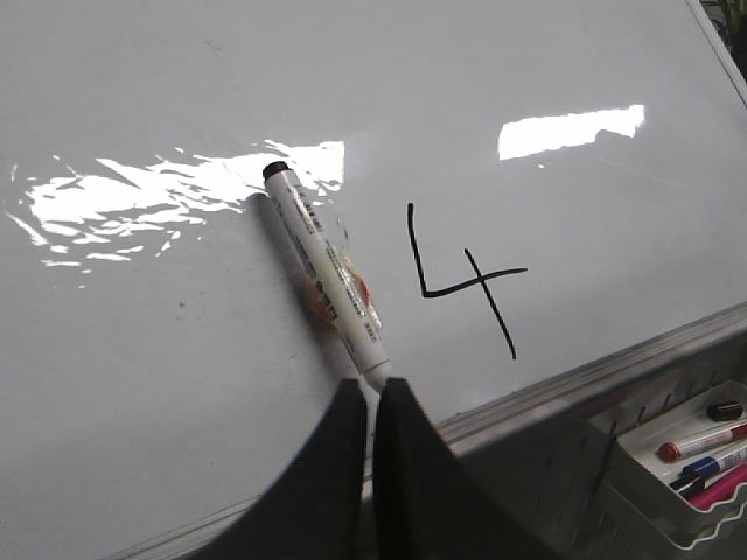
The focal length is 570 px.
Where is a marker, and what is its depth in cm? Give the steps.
Pixel: (341, 291)
Endpoints: (314, 283), (348, 266)
Size in the image = sqrt((348 - 314)^2 + (283 - 266)^2) = 38 px
Physical size: about 1.8 cm
Distance from the camera = focal length * physical size / size in the image = 570 * 1.8 / 38 = 27.0 cm
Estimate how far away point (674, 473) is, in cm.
49.2
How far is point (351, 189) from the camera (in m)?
0.298
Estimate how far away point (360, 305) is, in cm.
26.4
